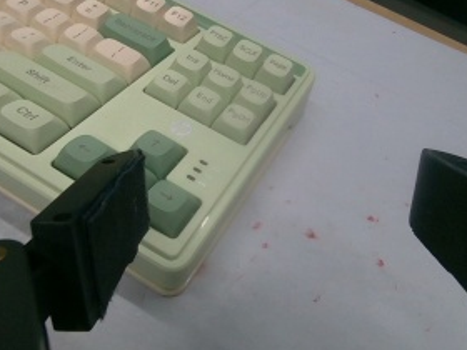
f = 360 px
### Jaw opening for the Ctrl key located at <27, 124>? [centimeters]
2.3 centimetres

